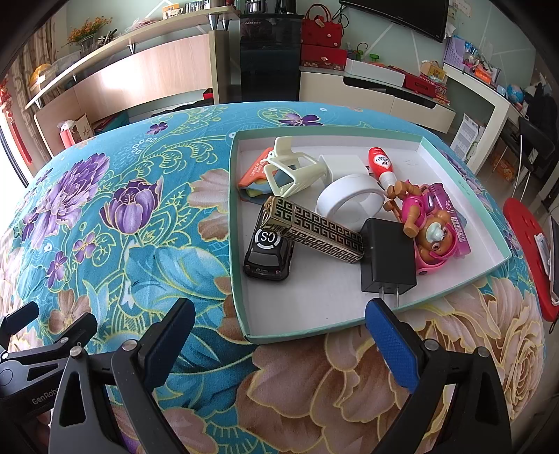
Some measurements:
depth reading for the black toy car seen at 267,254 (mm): 140
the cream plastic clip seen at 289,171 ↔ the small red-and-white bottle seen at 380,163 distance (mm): 125
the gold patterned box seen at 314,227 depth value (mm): 142
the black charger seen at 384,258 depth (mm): 137
